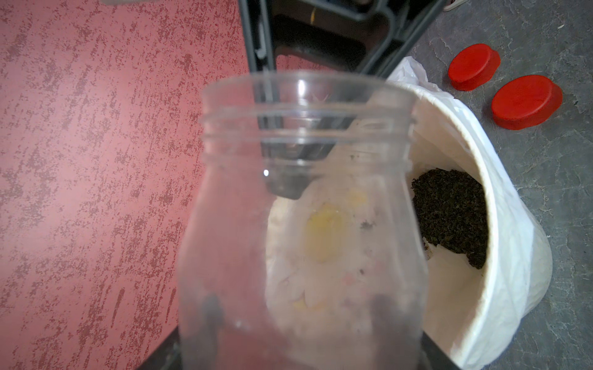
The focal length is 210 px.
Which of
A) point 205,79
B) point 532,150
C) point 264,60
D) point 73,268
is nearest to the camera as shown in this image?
point 264,60

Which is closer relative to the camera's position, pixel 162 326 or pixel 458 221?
pixel 458 221

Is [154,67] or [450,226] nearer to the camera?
[450,226]

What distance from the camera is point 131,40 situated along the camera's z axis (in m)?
0.407

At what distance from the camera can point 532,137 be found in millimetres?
313

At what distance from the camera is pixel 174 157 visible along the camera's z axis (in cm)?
43.9

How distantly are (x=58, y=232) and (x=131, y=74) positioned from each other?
0.291m

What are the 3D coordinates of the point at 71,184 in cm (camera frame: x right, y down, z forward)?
(-37.9, 0.2, 35.4)

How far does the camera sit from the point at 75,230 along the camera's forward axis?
35.5 cm

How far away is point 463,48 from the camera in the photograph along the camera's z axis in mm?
422

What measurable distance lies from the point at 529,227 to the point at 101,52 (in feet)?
2.036

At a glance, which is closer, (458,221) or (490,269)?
(490,269)

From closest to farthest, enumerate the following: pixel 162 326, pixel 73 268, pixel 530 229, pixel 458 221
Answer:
pixel 530 229
pixel 458 221
pixel 73 268
pixel 162 326

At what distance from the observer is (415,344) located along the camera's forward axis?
0.205 ft

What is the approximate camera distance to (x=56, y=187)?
1.130 feet

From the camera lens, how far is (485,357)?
113 millimetres

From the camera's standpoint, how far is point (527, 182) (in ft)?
1.008

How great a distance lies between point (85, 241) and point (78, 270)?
0.046 m

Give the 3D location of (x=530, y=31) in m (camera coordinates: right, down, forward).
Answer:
(0.388, -0.234, 0.342)

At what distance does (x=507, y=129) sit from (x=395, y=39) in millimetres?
421

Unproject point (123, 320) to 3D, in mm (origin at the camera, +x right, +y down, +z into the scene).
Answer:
(-318, 238, 386)

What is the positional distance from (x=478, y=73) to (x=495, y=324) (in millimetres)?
421

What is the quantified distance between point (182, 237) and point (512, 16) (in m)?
0.733
